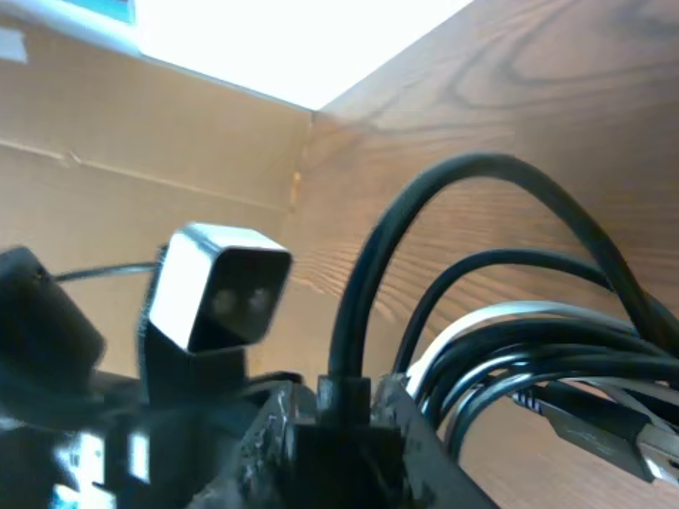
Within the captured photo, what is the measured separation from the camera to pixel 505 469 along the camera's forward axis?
0.321 m

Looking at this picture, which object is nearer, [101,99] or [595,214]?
[595,214]

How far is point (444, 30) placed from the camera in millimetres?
532

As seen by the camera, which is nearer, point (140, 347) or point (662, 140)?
point (140, 347)

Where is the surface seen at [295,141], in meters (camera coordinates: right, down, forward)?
(-0.091, -0.235, 0.963)

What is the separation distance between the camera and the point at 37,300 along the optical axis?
19.3 centimetres

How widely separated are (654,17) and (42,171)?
0.884 m

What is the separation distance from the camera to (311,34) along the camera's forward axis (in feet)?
2.119

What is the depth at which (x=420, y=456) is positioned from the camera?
0.226 feet

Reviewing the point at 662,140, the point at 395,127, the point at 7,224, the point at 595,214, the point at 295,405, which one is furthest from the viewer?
the point at 7,224

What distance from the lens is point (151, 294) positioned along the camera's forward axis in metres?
0.164

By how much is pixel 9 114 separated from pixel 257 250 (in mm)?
854

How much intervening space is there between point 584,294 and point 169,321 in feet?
0.832

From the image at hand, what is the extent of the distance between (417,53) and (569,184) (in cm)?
34.1

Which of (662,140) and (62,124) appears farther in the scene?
(62,124)

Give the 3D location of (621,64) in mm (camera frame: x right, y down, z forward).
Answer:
(184, -124, 304)

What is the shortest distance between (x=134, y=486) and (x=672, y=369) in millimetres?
161

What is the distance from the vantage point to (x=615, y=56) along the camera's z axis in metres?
0.309

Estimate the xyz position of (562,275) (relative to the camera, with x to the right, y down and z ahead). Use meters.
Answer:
(0.150, 0.014, 0.313)

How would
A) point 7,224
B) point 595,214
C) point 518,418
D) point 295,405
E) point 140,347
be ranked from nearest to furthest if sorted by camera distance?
point 295,405 → point 140,347 → point 595,214 → point 518,418 → point 7,224

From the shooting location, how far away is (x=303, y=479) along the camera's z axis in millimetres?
70

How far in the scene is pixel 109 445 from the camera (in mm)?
145

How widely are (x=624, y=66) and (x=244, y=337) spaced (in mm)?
297
